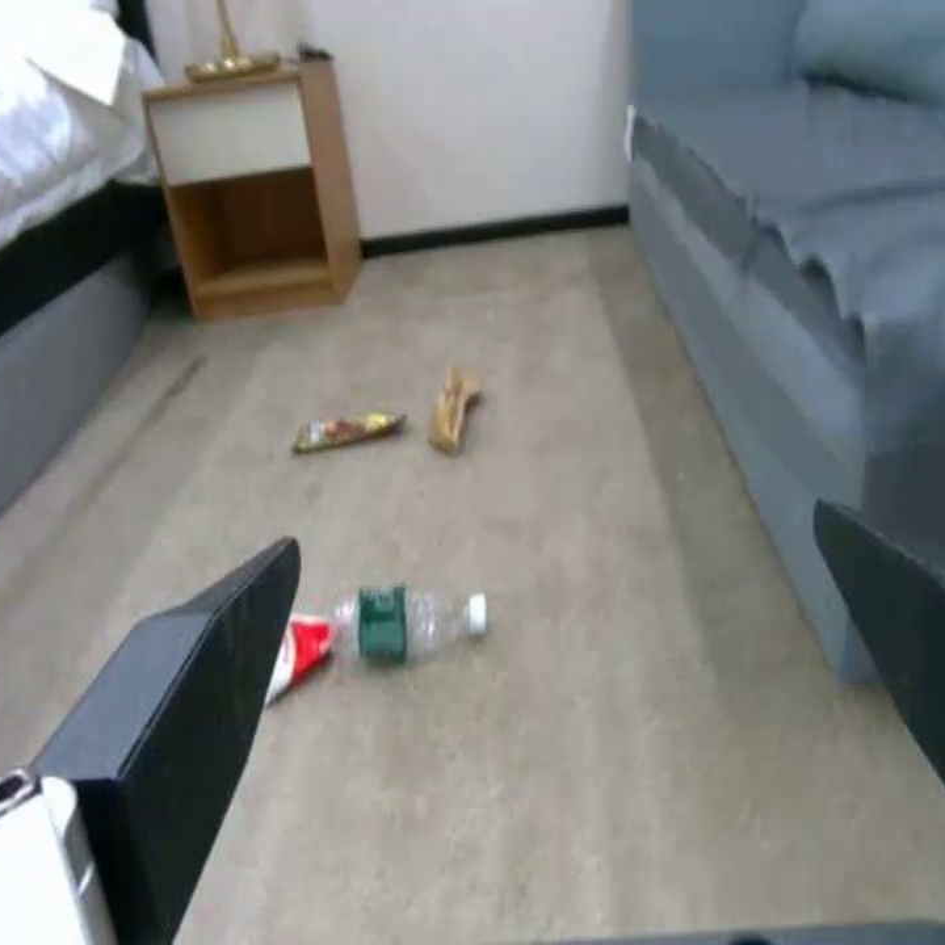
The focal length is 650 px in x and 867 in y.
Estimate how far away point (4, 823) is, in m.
0.06
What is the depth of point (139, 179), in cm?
154.1
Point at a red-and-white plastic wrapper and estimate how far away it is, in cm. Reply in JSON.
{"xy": [309, 634], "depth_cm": 75.1}
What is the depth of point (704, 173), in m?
0.95
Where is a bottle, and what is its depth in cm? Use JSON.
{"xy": [387, 625], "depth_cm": 71.7}
